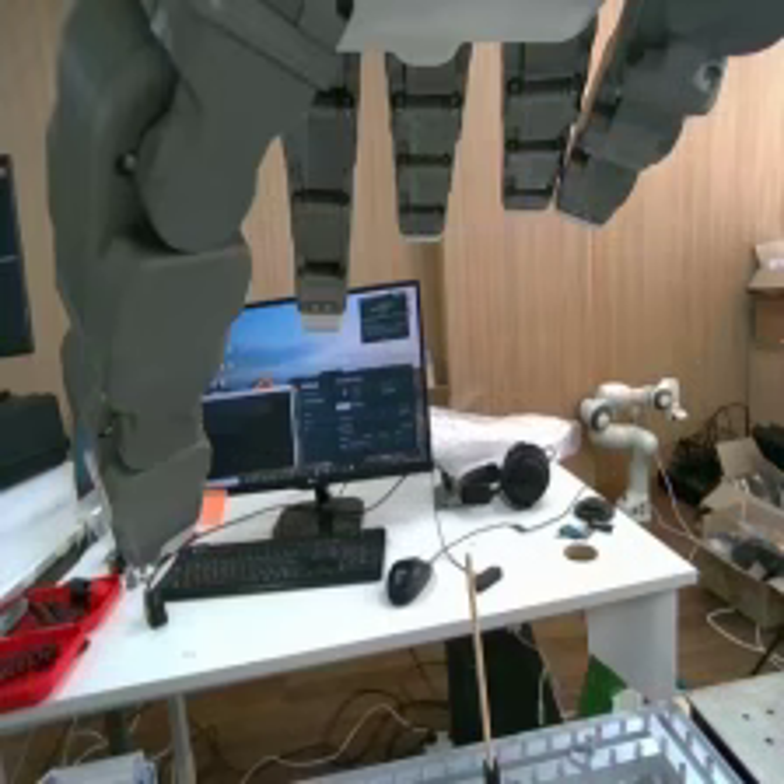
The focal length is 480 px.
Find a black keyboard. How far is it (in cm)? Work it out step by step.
Pixel: (274, 565)
Endpoints: (167, 577), (383, 554)
Size in pixels = √((383 - 167)² + (577 - 554)²) = 217 px
True size ≈ 42.9 cm
Depth = focal length × true size / size in pixels = 480 × 42.9 / 217 = 94.9 cm
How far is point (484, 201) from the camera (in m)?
2.594
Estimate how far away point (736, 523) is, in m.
1.992
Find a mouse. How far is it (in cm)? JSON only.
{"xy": [407, 579], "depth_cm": 81.1}
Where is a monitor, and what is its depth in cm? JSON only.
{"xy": [288, 404], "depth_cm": 108.8}
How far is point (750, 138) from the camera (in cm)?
279.8
